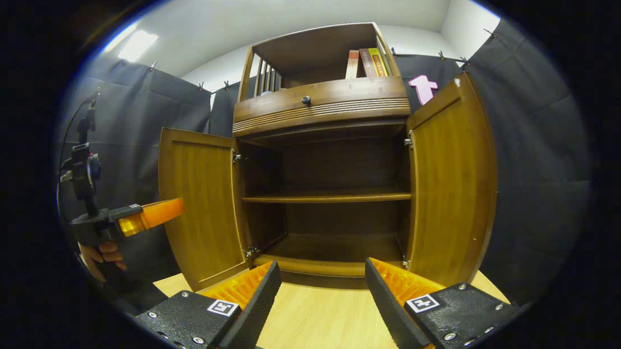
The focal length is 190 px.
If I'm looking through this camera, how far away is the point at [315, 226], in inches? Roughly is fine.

Roughly 36 inches.

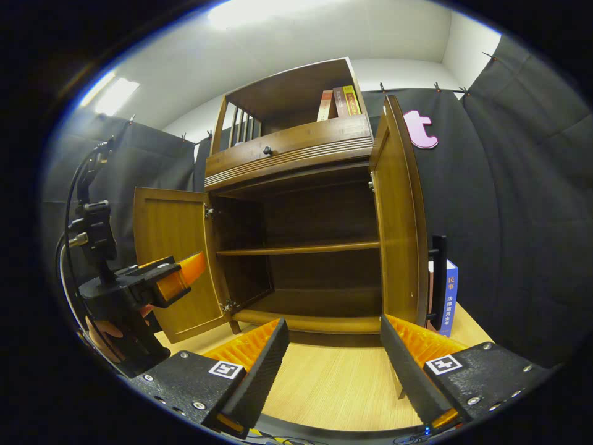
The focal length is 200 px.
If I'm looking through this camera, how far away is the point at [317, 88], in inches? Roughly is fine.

Roughly 29 inches.

